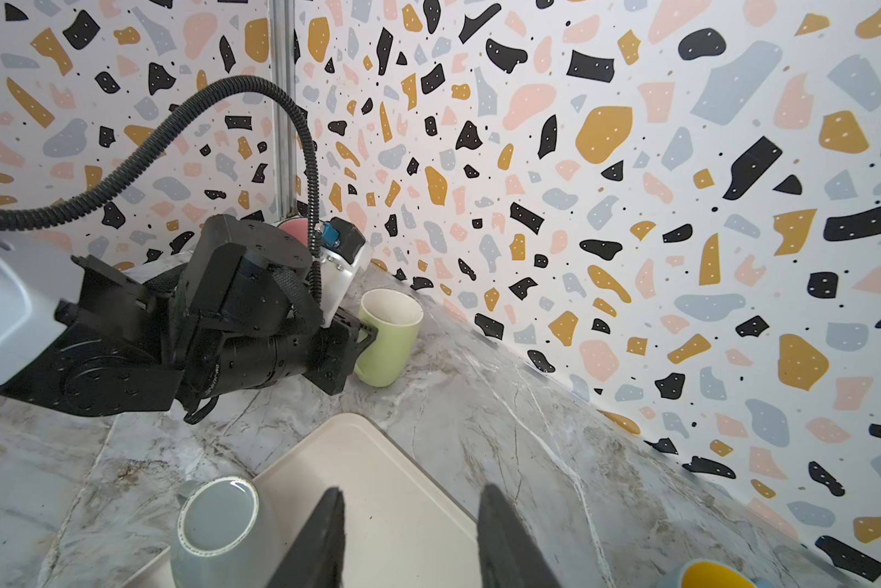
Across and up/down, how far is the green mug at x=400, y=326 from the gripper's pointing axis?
left 1.8 cm, down 14.0 cm
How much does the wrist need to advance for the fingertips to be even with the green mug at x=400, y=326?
31.8 cm
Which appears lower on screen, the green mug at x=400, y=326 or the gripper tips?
the gripper tips
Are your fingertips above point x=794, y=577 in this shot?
yes
